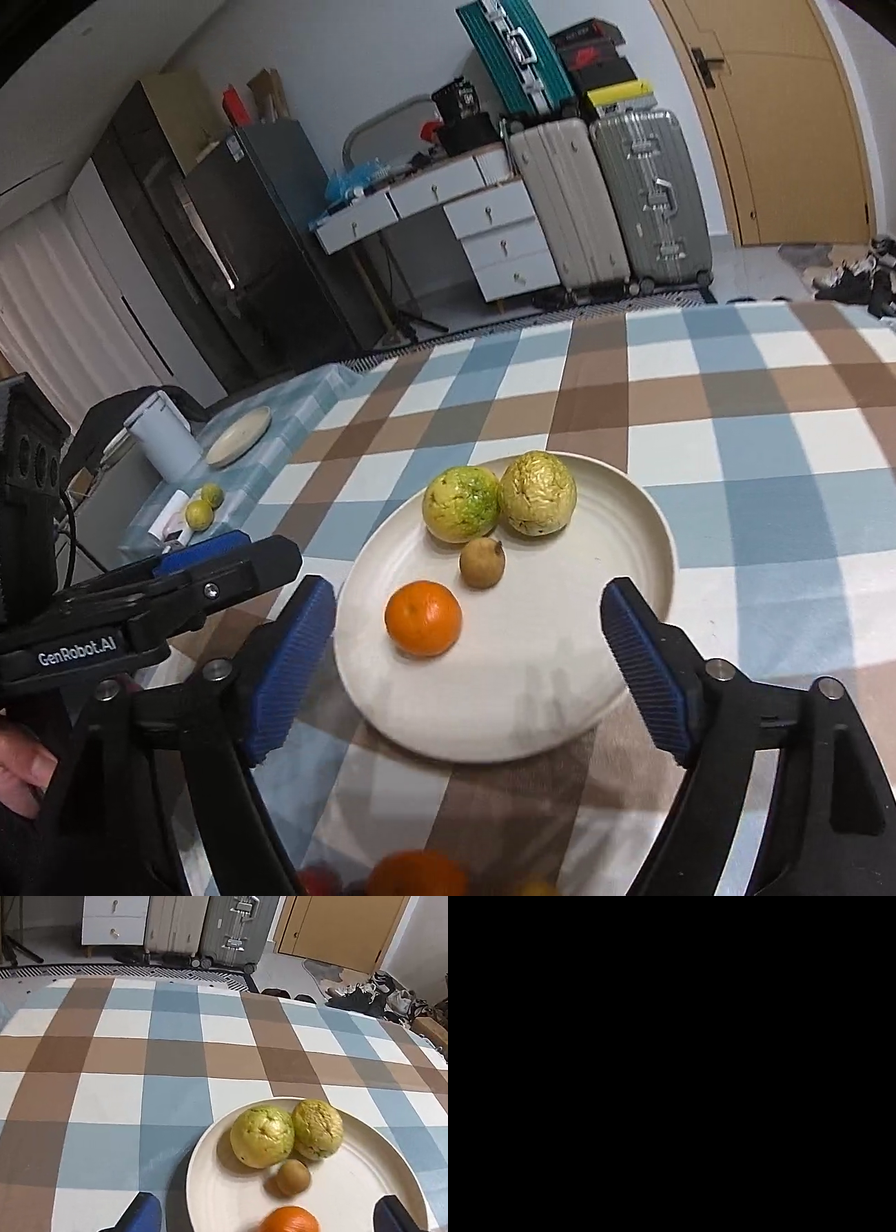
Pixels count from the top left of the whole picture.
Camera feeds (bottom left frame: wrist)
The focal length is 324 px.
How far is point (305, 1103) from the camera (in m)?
0.271
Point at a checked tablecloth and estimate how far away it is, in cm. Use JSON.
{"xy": [108, 1075], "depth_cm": 29.0}
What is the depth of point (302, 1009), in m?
0.502
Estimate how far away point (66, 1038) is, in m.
0.308
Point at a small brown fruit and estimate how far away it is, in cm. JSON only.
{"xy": [293, 1177], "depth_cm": 23.4}
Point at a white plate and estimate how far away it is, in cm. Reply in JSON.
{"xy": [385, 1159], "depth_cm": 28.7}
